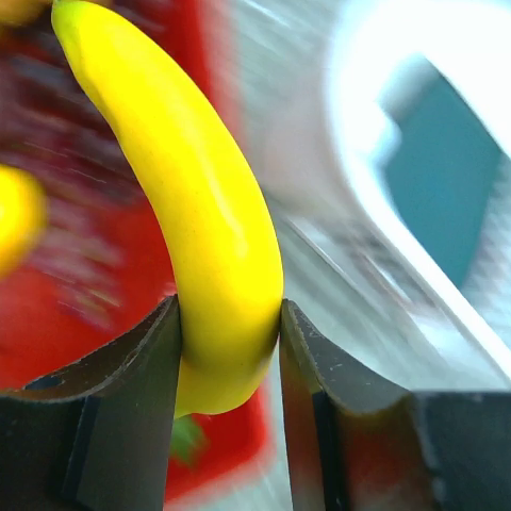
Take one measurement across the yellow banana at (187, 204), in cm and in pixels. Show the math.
True span ≈ 13.1 cm
Edges: (131, 23), (248, 398)
Span in the image = √((248 − 131)² + (398 − 23)²) = 393 px
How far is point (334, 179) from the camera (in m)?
0.258
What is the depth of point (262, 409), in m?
0.307
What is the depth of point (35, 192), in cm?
25.3
